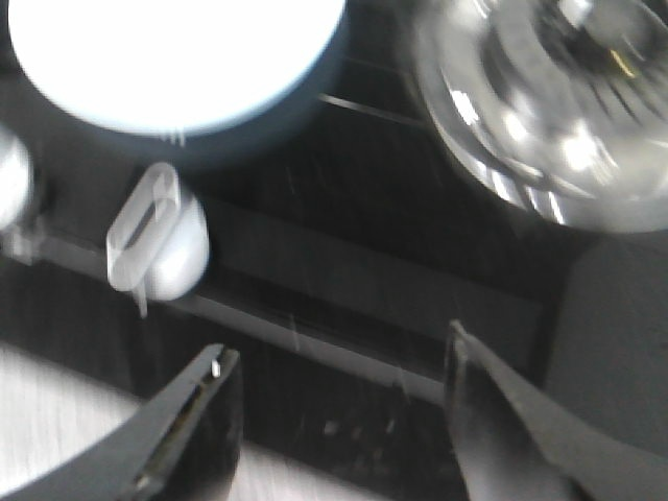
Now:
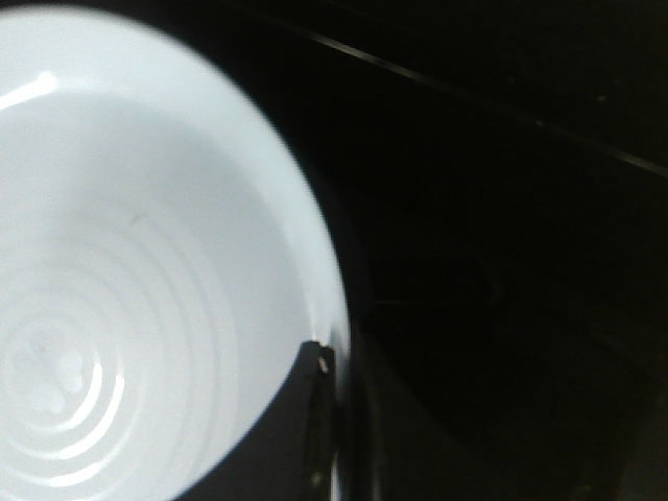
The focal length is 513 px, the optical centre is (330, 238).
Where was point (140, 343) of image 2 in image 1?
[219, 45]
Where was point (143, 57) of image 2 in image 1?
out of view
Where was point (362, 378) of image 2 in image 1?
on the gripper
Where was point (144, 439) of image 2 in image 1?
[225, 81]
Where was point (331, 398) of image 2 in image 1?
on the gripper
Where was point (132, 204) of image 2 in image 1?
out of view
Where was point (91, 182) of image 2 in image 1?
out of view
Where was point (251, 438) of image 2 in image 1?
on the gripper
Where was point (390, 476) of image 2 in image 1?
on the gripper
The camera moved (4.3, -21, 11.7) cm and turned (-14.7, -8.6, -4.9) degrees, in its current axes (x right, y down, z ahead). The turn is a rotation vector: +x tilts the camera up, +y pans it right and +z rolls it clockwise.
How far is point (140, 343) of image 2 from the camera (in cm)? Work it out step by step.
Match in image 1: (219, 45)
Lens distortion: small
Without the rotation = (219, 45) rotated by (14.7, 8.6, 4.9) degrees = (313, -126)
Disparity in y = -126 - 343 = -469 px
Pixels from centre = -126 - 238 = -364 px
Depth = (focal length × move down - pixels from centre × move ahead) / disparity = (513 × (-21) - (-364) × 11.7) / (-469) = (-10773 - (-4258.8)) / (-469) = -6514.2 / (-469) = 13.9 cm
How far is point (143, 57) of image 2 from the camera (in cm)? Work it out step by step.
Match in image 1: out of view, so can't triangulate
Depth ≈ 13.7 cm
